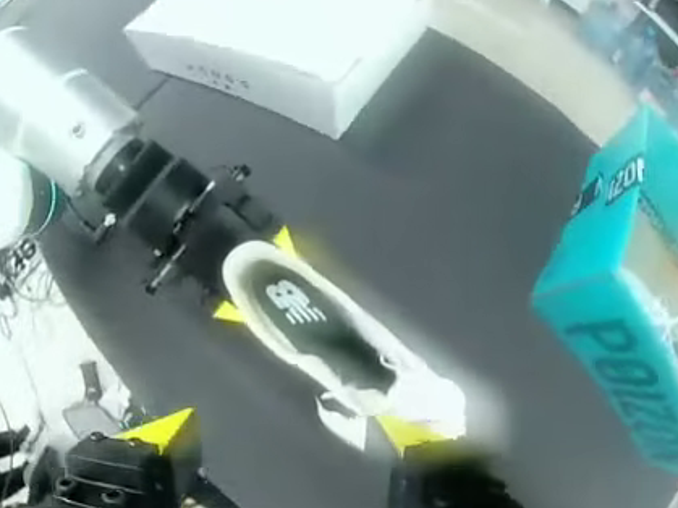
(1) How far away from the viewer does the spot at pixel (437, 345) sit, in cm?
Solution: Approximately 34.8 centimeters.
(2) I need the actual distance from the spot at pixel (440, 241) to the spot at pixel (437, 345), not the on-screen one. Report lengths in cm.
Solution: approx 11.4 centimeters
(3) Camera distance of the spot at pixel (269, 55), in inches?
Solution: Depth: 12.9 inches.
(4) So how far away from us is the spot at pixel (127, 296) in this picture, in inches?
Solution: I'd estimate 14.4 inches.
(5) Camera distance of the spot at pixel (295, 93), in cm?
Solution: About 36.3 centimeters from the camera.
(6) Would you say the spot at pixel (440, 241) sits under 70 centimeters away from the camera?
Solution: Yes
